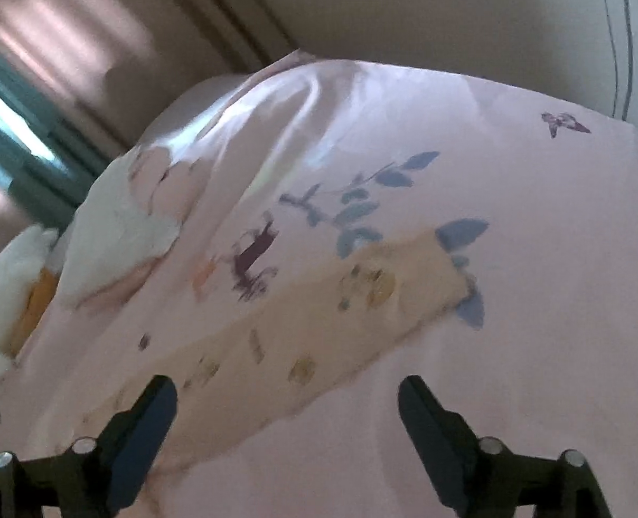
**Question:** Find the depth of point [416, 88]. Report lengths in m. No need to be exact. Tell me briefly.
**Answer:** Along the camera's viewing axis, point [416, 88] is 0.40 meters out.

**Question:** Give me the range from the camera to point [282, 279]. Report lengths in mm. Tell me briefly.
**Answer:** Point [282, 279] is at a depth of 299 millimeters.

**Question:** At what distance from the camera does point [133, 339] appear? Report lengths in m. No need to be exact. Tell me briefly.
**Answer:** The range from the camera to point [133, 339] is 0.37 meters.

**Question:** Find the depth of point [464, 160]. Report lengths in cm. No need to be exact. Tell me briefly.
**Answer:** The camera sees point [464, 160] at a depth of 29 centimeters.

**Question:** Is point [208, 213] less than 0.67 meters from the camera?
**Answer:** Yes

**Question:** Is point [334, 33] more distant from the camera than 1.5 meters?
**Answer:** No

